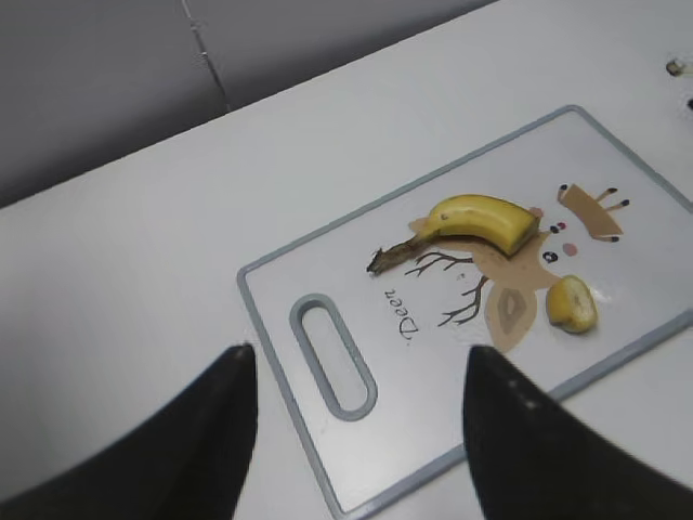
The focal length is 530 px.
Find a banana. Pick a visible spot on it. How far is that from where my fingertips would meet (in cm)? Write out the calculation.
Where the fingertips would meet: pixel (359, 387), depth ≈ 12.0 cm
Banana: pixel (571, 309), depth ≈ 38.9 cm
Forward = object depth − fingertip depth = 38.9 − 12.0 = 26.9 cm
Right of the fingertips ≈ 15.9 cm
Down from the fingertips ≈ 1.5 cm
Straight-line distance = √(forward² + right² + down²) = √(26.9² + 15.9² + 1.5²) = 31.3 cm
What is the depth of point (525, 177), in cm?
48.3
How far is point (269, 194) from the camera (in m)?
0.524
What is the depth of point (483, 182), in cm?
48.7
